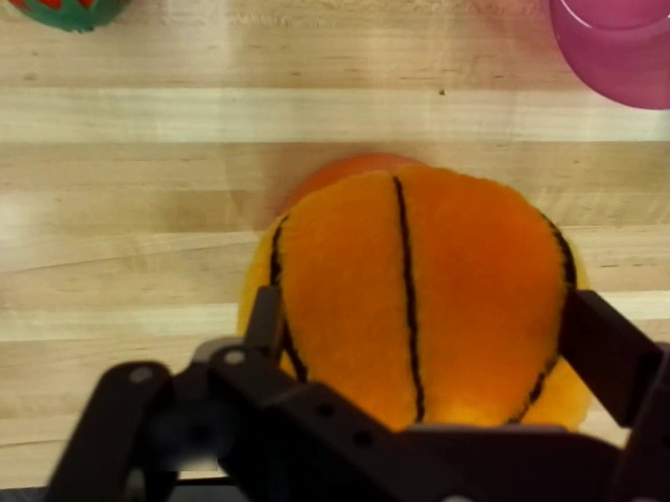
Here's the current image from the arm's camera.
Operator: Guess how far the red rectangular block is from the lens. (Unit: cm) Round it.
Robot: Not in the image.
